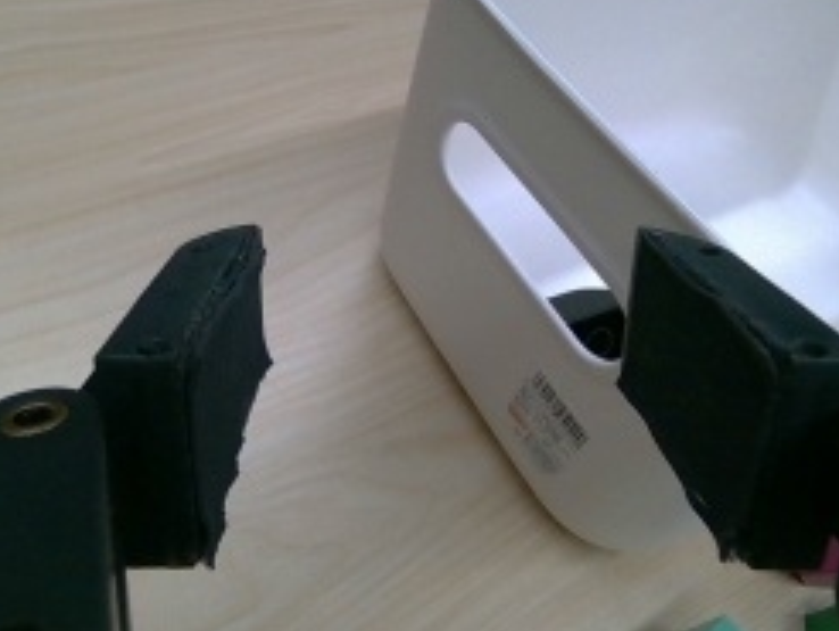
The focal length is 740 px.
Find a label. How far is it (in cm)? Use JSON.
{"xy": [547, 428], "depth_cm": 23.1}
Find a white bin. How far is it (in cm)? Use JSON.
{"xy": [670, 76], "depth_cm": 36.2}
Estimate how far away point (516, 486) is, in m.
0.27
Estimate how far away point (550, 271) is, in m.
0.33
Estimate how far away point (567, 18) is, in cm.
29.0
